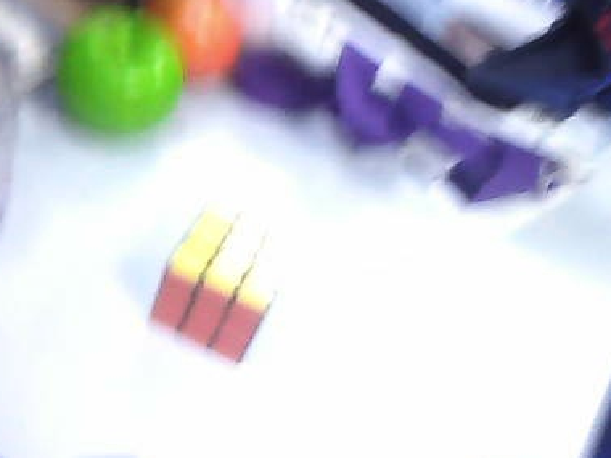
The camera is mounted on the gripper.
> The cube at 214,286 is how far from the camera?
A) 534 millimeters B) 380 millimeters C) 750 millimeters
B
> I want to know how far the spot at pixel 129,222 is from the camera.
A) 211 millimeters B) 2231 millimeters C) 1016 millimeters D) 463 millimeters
D
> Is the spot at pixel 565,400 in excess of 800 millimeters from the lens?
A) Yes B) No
B
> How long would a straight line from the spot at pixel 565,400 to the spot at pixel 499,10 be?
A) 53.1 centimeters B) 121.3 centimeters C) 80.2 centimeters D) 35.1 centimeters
D
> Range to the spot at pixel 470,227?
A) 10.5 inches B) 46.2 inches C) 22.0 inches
C
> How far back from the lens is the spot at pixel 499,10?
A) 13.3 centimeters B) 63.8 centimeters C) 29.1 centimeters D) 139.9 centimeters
B
